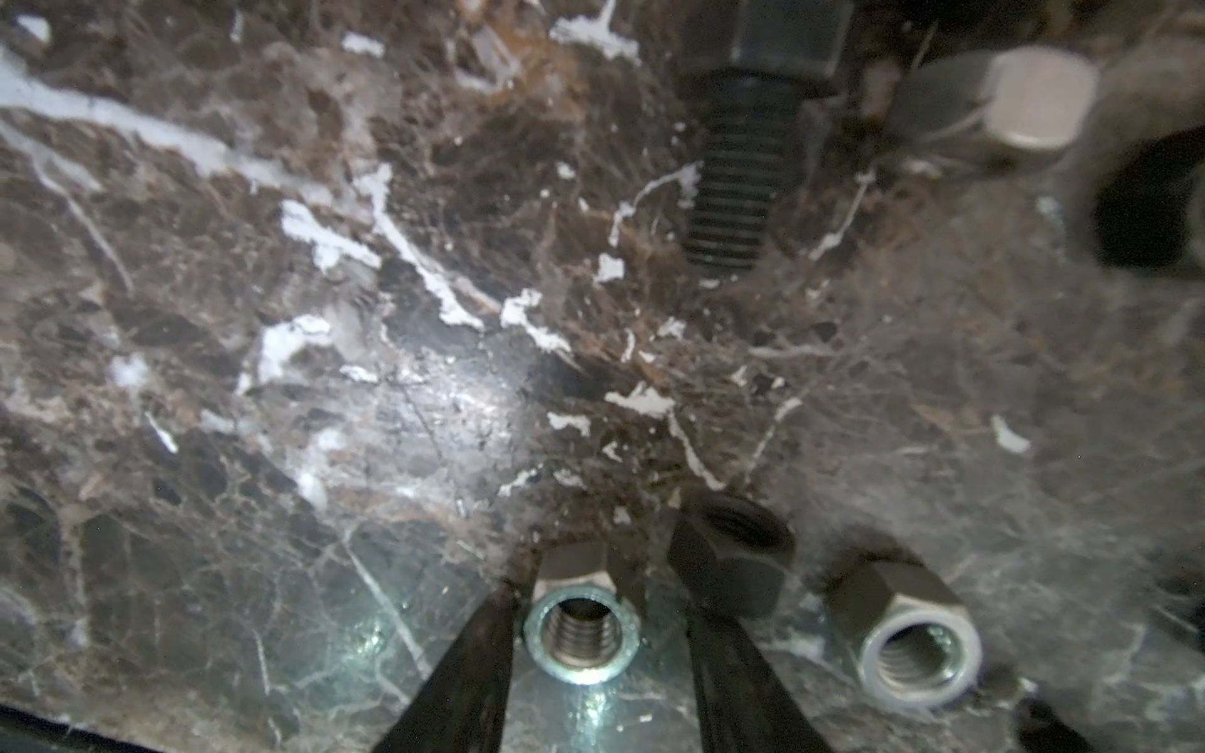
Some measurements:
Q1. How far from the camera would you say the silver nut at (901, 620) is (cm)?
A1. Approximately 8.1 cm.

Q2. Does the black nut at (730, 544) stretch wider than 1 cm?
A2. Yes.

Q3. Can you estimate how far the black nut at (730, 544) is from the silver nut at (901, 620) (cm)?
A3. Approximately 3.9 cm.

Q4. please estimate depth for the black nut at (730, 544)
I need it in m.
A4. Approximately 0.075 m.

